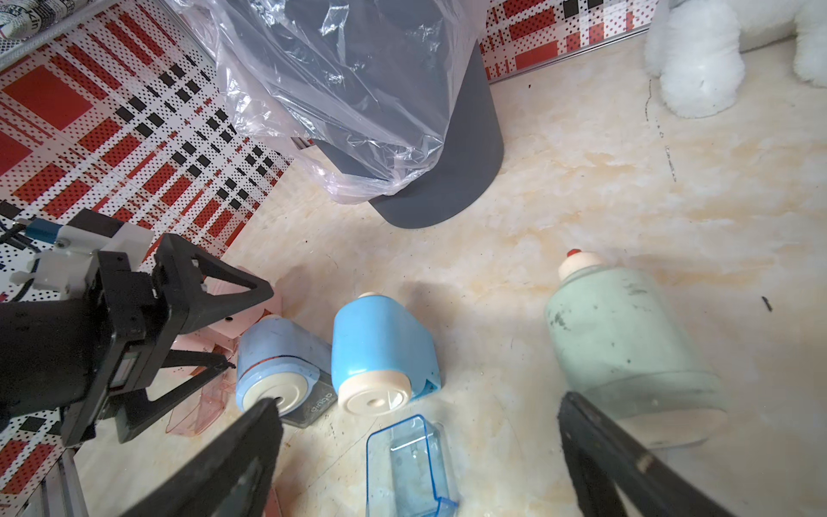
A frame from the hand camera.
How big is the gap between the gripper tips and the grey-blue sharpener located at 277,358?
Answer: approx. 7.3 inches
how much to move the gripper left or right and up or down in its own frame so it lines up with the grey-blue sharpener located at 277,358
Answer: 4.6 inches to the left and 3.5 inches down
